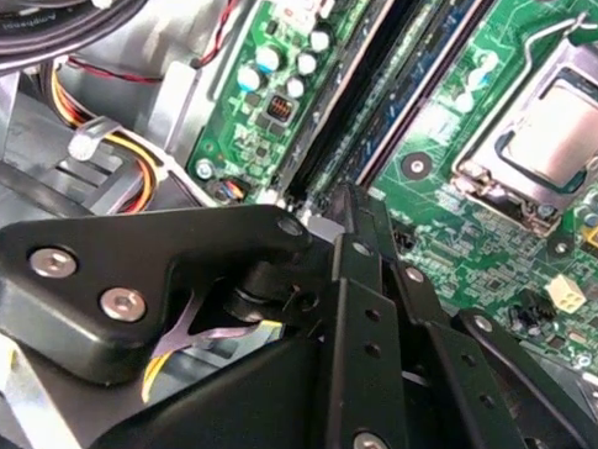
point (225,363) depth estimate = 27.3 cm.
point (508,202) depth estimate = 19.7 cm.
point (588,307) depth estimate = 22.2 cm.
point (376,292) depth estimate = 10.3 cm.
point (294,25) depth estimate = 15.2 cm.
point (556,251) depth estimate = 20.7 cm.
